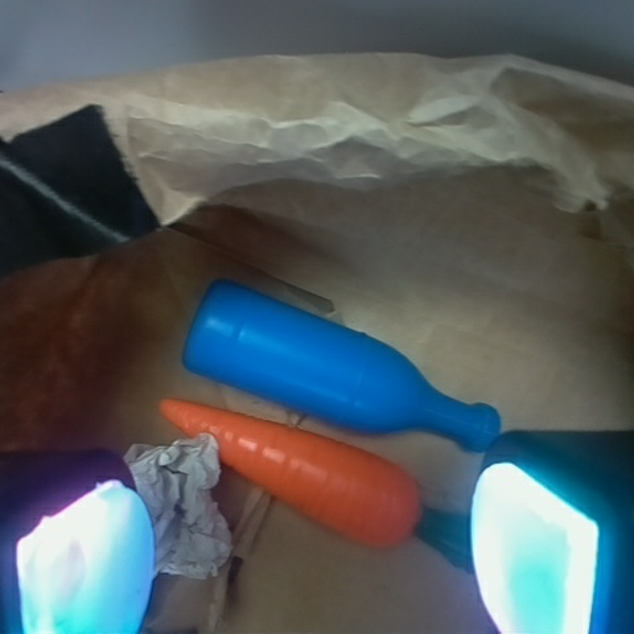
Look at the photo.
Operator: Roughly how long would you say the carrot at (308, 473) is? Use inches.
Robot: 3.8 in
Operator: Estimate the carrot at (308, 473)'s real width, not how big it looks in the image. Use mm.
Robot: 26 mm
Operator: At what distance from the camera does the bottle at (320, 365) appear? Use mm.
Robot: 140 mm
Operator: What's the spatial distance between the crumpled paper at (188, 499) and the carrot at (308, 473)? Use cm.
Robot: 4.0 cm
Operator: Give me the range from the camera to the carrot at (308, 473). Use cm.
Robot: 14.6 cm
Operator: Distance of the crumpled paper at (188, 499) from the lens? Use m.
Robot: 0.132 m
